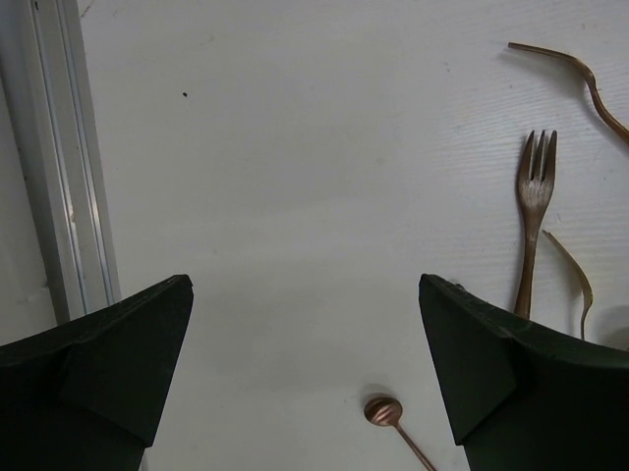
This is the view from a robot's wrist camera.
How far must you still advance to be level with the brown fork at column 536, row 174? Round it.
roughly 12 cm
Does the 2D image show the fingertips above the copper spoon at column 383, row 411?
yes
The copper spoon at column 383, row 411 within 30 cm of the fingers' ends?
yes
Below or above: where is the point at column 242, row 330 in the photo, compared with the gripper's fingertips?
below
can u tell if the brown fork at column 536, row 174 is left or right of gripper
right
